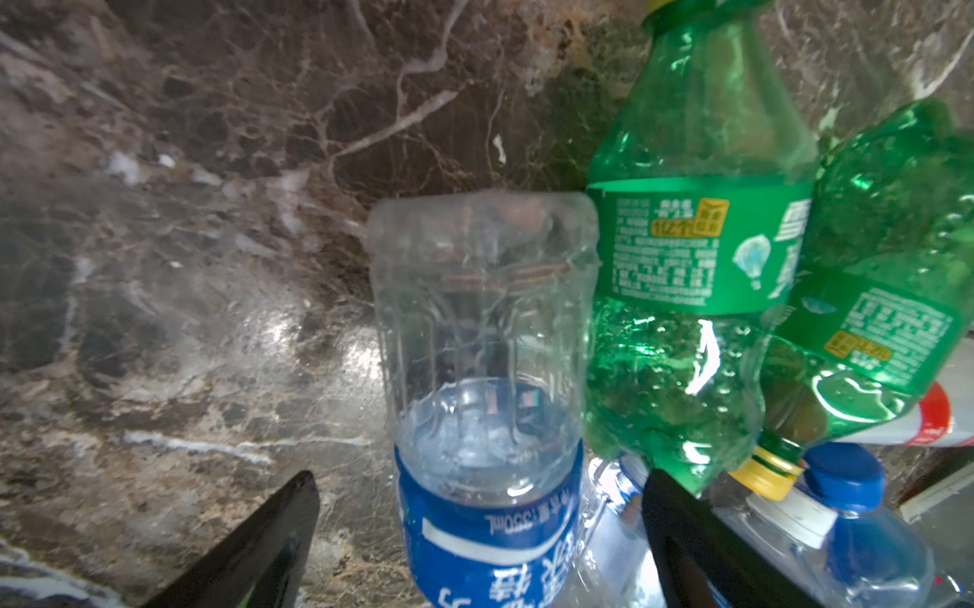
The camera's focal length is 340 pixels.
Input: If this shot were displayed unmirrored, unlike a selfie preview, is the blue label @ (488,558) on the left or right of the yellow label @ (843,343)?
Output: Left
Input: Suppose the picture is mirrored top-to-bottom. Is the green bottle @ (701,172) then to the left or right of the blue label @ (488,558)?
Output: Right
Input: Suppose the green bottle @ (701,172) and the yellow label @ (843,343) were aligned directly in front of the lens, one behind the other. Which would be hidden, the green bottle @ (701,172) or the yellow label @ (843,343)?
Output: The yellow label
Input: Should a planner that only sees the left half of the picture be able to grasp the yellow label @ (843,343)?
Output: No
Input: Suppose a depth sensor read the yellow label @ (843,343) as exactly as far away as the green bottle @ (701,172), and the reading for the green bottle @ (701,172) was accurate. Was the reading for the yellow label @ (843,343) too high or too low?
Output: Too low
